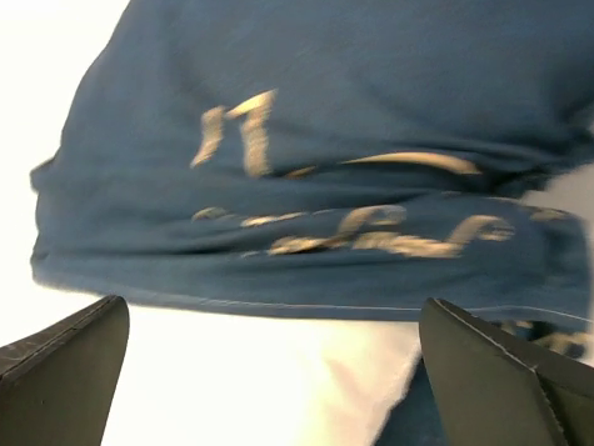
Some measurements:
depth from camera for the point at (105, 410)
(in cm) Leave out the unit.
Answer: 12.7
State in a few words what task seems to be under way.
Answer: Handling or folding a cloth
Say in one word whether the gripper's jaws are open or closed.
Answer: Open
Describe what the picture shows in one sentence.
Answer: A rumpled dark blue cloth with tan printed markings lies on a pale surface, with two dark gripper fingers at the bottom of the view.
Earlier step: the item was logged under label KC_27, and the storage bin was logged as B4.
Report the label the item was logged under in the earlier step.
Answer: The item was logged under label KC_27.
